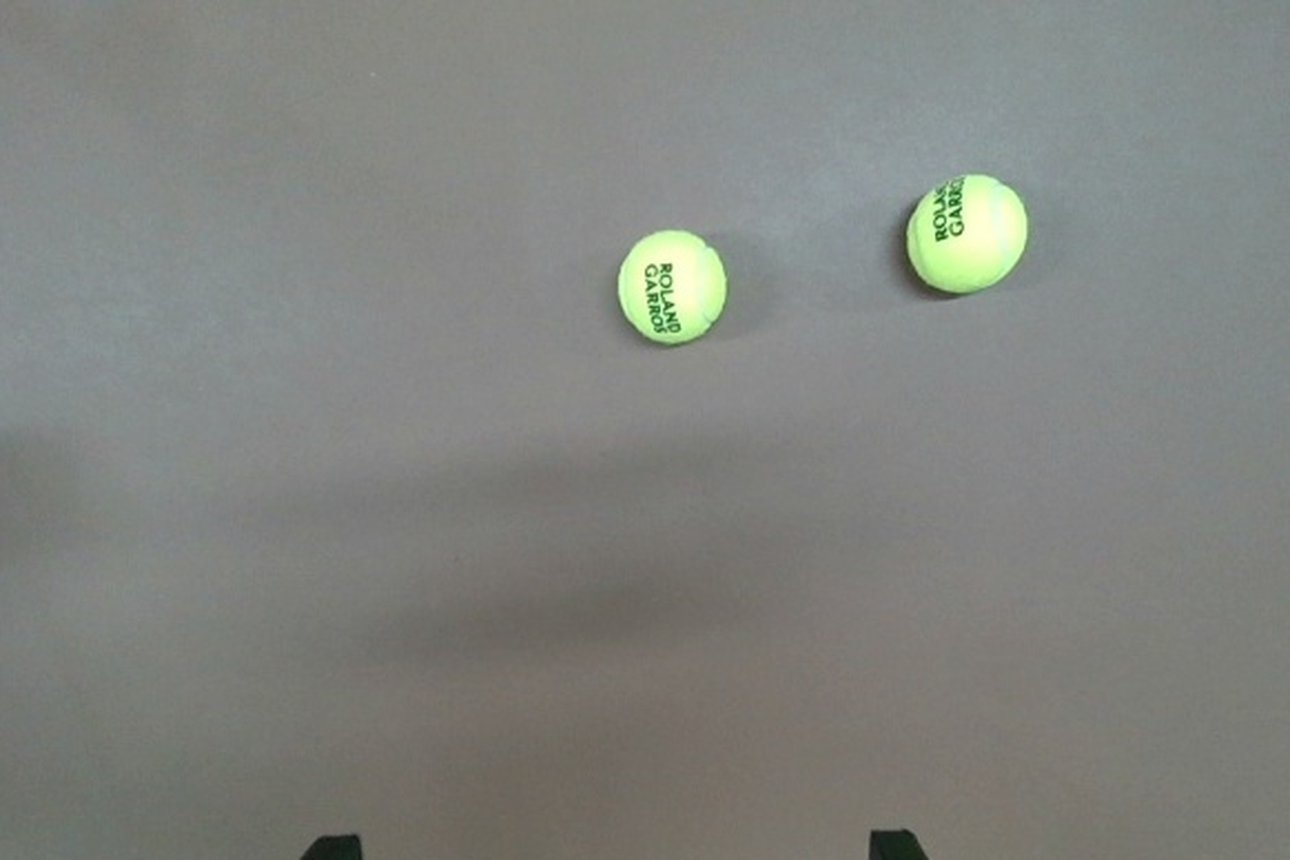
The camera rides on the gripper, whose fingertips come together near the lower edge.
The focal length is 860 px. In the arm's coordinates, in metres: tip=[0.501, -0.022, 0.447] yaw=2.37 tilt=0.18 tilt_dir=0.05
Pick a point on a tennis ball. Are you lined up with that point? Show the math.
Tennis ball: pixel (967, 233)
Going straight down, the gripper lands at: (729, 464)
Error right in the image: about 0.139 m
Error up in the image: about 0.144 m
Image right, in the arm's axes = (cos(yaw), sin(yaw)) = (cos(2.37), sin(2.37)) = (-0.717, 0.697)
Image up, in the arm's axes = (-sin(yaw), cos(yaw)) = (-0.697, -0.717)
Move = error right * image right + error up * image up = 0.139 * (-0.717, 0.697) + 0.144 * (-0.697, -0.717) = (-0.200, -0.006) m
New position = tip + move = (0.501, -0.022) + (-0.200, -0.006) = (0.301, -0.028) m
Distance to move = sqrt((-0.200)^2 + (-0.006)^2) = 0.200 m
Lined up (within 0.02 m)? 0.200 >= 0.02, so no
